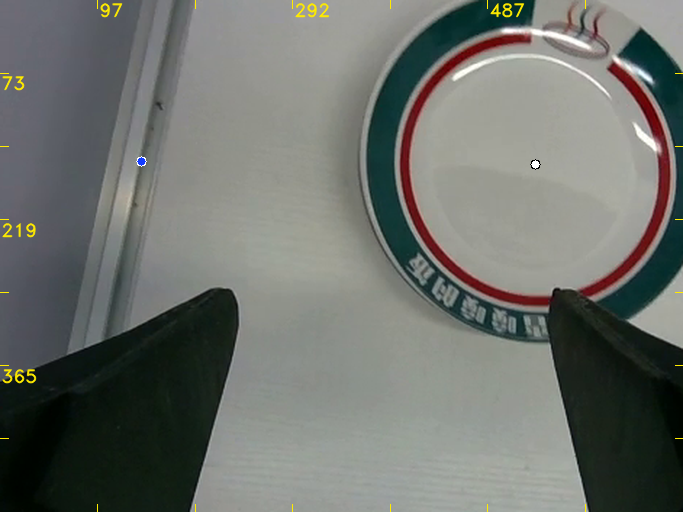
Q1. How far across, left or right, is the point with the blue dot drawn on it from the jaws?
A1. Left by 5.9 inches.

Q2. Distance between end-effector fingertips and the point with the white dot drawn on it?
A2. 8.2 inches.

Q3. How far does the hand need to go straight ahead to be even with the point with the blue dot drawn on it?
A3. 6.2 inches.

